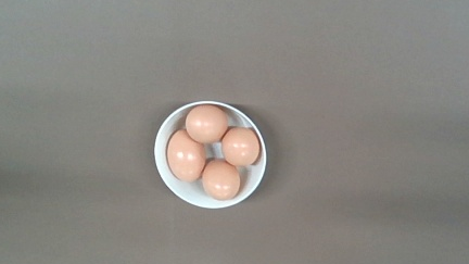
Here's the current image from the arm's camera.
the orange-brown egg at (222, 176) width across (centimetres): 4.4
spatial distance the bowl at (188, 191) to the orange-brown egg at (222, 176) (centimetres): 4.8
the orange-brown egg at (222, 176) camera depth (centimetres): 45.2
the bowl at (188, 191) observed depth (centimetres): 47.4
